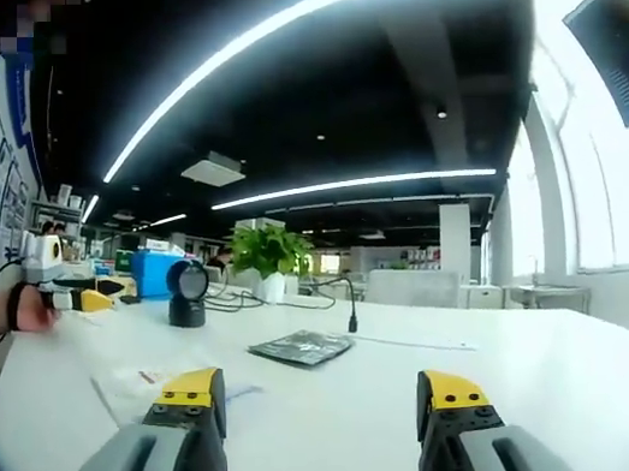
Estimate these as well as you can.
Query: What's the camera's distance to the surface at <426, 246>, in feet? A rough figure will do. Format: JSON
Result: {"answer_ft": 17}
Query: I need to know: is the dark flat sheet packet at <301, 347> over 0.7 feet from the camera? Format: JSON
Result: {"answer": true}
Query: Estimate the camera's range to the surface at <158, 160>. Use feet. A rough figure will do. Format: JSON
Result: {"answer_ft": 12}
Query: What is the distance between the camera and the surface at <230, 151>, in feet? A rough figure will do. Format: JSON
Result: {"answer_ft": 12}
Query: Out of the surface at <484, 185> and the surface at <340, 345>, which is closer in? Format: JSON
Result: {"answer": "surface at <340, 345>"}
Query: Kindly provide the distance between the surface at <230, 151> and the dark flat sheet packet at <301, 347>. Use feet. A rough figure will do. Format: JSON
Result: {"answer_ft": 13}
